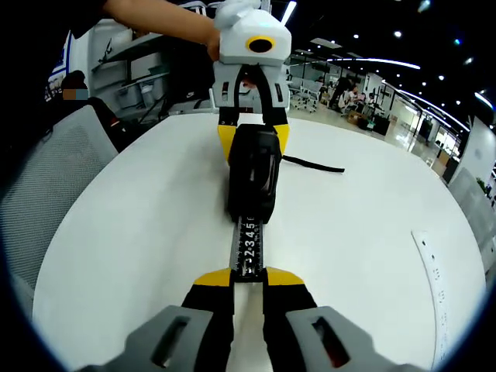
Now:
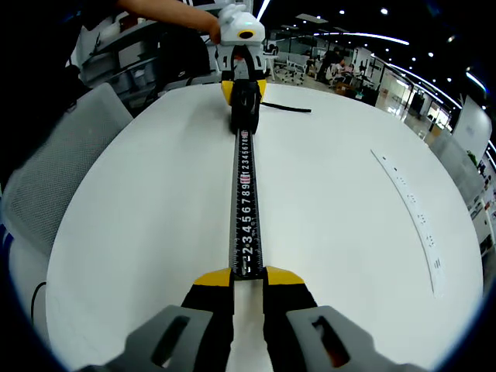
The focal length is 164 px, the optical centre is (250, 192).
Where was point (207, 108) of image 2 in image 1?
[203, 155]
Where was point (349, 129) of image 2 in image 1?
[386, 195]
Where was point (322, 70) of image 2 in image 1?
[334, 97]
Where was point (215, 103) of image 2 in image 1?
[215, 147]
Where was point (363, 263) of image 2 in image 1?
out of view
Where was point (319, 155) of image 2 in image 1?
[356, 262]
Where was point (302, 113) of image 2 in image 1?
[331, 172]
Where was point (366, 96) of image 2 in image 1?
[377, 125]
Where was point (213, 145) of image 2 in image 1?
[199, 242]
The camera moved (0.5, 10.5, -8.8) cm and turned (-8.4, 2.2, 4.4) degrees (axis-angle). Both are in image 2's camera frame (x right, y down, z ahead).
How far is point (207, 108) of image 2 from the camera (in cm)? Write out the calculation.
Same point in image 1: (203, 155)
Lens distortion: too large to triangulate
Estimated depth ≈ 34.8 cm
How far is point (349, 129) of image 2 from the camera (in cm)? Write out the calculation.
Same point in image 1: (386, 195)
Lens distortion: too large to triangulate
Estimated depth ≈ 32.4 cm
